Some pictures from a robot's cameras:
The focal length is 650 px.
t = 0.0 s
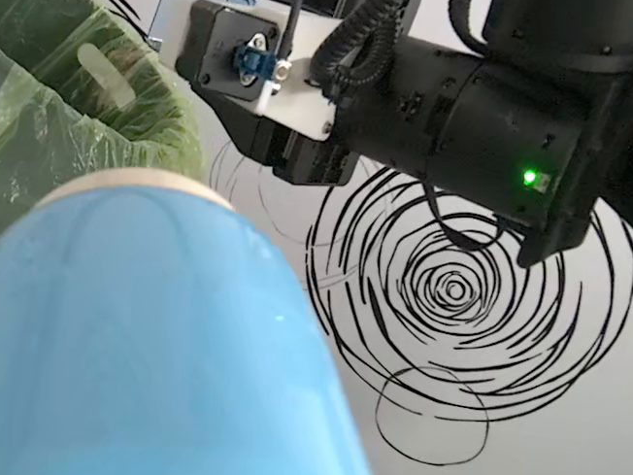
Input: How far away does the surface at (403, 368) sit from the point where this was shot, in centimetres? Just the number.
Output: 81.8
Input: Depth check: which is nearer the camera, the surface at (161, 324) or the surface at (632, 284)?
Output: surface at (161, 324)
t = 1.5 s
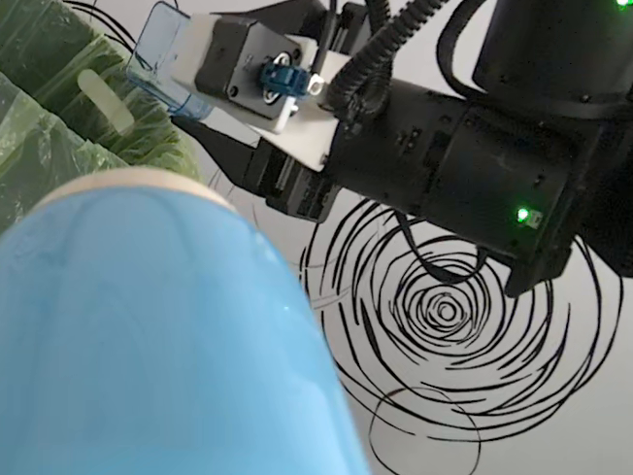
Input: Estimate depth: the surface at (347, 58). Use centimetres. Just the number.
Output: 32.8
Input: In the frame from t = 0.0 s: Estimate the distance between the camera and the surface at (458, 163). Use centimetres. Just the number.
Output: 31.2
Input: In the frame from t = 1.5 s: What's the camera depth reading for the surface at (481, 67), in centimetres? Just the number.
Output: 31.2
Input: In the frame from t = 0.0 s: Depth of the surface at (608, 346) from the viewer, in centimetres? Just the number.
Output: 78.7
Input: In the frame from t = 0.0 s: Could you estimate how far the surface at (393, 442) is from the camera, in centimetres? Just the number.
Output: 84.2
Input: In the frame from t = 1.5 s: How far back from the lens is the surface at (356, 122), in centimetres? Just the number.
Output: 33.3
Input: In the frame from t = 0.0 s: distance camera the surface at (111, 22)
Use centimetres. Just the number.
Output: 46.3
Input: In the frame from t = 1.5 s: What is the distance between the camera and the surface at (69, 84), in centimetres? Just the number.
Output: 47.8
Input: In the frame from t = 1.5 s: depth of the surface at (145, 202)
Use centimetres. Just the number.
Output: 9.4
